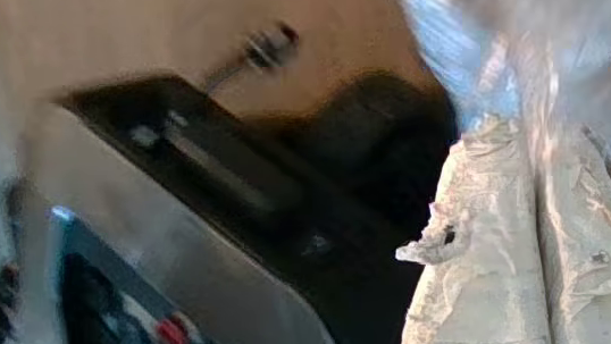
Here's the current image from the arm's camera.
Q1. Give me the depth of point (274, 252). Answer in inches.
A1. About 16.2 inches.

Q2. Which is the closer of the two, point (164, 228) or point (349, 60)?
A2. Point (164, 228) is nearer.

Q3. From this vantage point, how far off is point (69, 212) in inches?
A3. It's about 22.1 inches away.

